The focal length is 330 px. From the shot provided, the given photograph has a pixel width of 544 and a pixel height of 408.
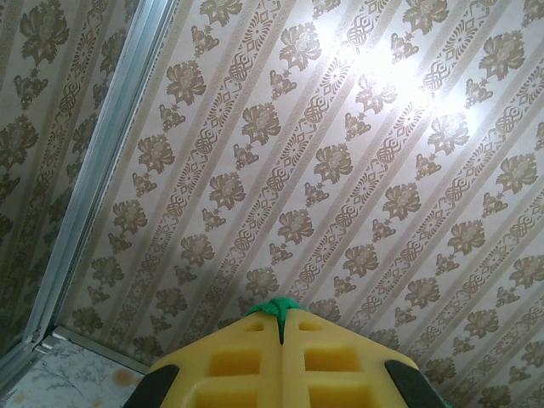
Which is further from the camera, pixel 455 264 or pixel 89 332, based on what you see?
pixel 89 332

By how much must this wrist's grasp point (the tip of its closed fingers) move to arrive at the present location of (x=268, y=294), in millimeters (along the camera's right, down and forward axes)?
(-15, 145, 567)

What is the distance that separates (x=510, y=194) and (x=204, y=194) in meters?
0.541

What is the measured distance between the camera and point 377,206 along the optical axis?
59.4cm

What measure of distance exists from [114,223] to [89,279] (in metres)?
0.143

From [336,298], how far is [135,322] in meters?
0.424

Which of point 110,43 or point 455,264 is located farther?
point 455,264

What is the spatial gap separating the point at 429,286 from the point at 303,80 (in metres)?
0.449

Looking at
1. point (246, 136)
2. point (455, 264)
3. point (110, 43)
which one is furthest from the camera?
point (455, 264)

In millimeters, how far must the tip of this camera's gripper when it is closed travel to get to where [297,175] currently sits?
500

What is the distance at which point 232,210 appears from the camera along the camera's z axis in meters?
0.612

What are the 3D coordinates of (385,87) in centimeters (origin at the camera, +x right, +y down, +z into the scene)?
(17.9, -19.0, 53.2)

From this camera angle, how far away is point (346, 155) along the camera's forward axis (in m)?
0.569

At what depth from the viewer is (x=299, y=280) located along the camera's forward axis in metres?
0.647

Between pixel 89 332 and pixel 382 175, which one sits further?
pixel 89 332

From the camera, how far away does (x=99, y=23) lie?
42.6cm

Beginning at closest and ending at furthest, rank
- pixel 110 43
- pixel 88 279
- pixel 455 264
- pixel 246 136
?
1. pixel 110 43
2. pixel 246 136
3. pixel 455 264
4. pixel 88 279

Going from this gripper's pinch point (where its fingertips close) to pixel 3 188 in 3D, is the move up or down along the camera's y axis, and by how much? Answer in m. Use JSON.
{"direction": "up", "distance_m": 0.055}

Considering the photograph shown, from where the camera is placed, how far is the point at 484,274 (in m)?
0.621

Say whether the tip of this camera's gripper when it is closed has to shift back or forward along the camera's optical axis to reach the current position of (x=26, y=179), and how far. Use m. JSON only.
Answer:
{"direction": "forward", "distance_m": 0.347}

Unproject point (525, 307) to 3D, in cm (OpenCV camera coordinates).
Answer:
(48.8, 20.0, 63.7)

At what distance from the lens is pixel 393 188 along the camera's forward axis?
58.1 centimetres

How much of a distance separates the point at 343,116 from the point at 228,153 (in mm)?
207

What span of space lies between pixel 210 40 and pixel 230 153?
0.602ft

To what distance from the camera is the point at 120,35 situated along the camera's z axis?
1.570ft

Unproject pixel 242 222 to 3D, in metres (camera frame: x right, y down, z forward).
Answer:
(-0.060, 0.033, 0.618)

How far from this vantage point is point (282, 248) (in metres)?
0.630
